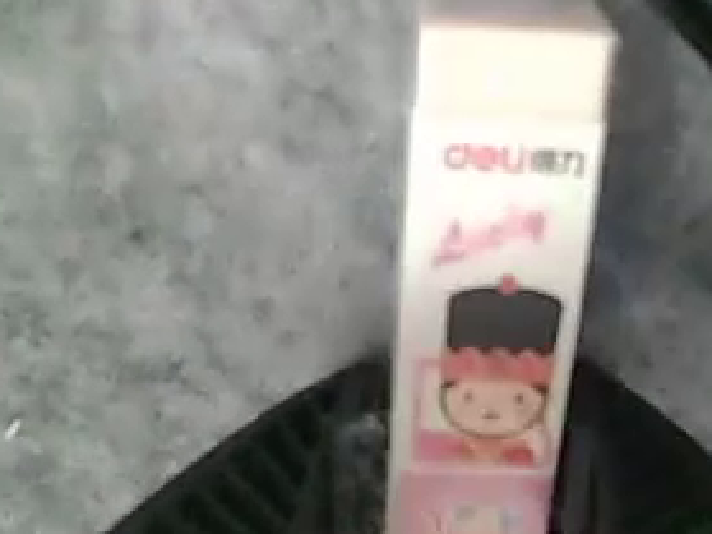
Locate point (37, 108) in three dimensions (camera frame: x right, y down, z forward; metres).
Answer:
(-0.029, -0.015, 0.110)

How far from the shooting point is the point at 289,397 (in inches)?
4.60

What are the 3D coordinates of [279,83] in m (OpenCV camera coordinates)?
(-0.007, -0.017, 0.106)

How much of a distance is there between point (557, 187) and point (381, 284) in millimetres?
28

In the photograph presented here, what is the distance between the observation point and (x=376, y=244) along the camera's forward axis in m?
0.112

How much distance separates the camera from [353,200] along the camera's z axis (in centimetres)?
11.0

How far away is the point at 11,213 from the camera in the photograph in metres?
0.115

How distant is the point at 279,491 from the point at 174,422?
0.022 meters

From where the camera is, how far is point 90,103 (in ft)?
0.358

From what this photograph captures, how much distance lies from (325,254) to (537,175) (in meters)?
0.030

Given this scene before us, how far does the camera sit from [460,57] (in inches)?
3.38

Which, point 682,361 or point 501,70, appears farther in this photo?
point 682,361

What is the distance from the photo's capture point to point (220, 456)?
0.109 meters

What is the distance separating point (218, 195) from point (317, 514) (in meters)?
0.031

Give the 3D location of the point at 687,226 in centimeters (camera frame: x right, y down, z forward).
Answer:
(3.2, -0.4, 10.7)

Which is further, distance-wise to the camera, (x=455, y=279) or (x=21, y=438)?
(x=21, y=438)

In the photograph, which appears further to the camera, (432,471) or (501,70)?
(432,471)

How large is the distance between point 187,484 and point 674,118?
5.5 centimetres

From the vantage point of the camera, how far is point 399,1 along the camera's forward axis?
3.99 inches

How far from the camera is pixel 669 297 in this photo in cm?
11.0

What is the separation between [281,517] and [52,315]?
3.3 cm
